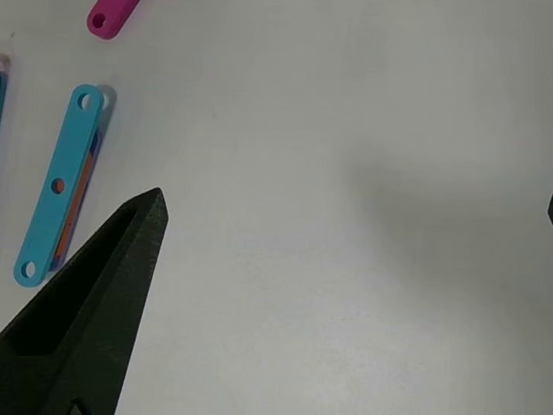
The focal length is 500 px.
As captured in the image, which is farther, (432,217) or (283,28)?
(283,28)

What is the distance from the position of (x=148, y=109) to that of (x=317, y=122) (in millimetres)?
99

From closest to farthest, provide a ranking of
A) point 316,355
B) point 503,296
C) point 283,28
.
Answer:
point 503,296 < point 316,355 < point 283,28

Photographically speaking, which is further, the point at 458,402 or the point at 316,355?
the point at 316,355

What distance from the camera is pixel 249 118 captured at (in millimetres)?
271

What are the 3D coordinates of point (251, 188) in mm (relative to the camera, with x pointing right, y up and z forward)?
(-13, 10, 267)

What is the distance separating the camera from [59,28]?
1.050 ft

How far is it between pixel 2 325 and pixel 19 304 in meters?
0.018

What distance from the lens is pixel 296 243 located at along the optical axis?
0.837ft

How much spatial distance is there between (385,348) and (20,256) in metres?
0.209

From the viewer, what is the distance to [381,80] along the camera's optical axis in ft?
0.819

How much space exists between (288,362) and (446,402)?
0.254ft

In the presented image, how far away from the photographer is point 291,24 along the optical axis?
269 mm

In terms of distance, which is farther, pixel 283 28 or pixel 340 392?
pixel 283 28

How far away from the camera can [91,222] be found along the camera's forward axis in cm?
29.8

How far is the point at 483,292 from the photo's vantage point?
22.2 centimetres

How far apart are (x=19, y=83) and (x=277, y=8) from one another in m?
0.170

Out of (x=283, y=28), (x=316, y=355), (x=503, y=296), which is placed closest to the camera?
(x=503, y=296)

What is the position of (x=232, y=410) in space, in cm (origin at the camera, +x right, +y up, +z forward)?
(-2.2, -10.4, 25.7)

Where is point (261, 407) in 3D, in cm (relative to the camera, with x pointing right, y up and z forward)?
(-0.7, -10.1, 25.2)

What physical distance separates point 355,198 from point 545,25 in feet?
0.394

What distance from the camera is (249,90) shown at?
27.3 cm

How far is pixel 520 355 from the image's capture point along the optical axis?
214 mm
